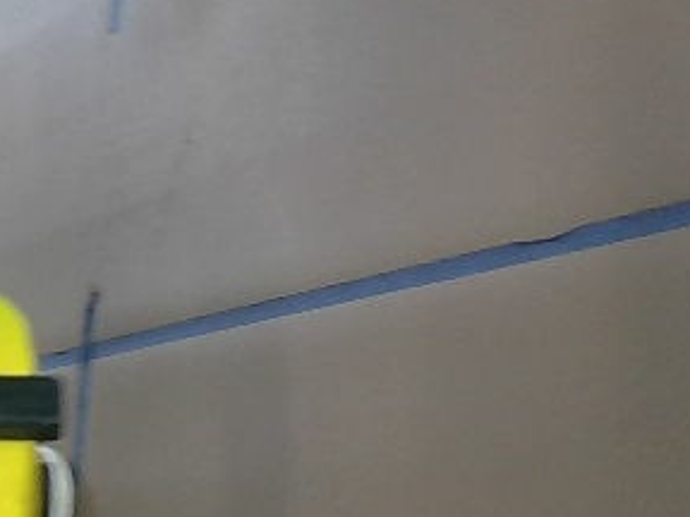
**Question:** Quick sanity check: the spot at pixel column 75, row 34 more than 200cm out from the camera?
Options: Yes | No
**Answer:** No

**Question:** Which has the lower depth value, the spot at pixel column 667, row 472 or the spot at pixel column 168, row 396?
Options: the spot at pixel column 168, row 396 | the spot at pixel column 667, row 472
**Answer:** the spot at pixel column 667, row 472

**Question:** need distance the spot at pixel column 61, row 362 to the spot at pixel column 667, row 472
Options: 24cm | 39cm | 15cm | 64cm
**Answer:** 39cm

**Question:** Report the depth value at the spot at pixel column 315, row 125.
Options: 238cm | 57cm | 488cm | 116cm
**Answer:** 57cm

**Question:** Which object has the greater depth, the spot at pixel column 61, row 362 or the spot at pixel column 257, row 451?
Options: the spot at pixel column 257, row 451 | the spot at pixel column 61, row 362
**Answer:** the spot at pixel column 61, row 362

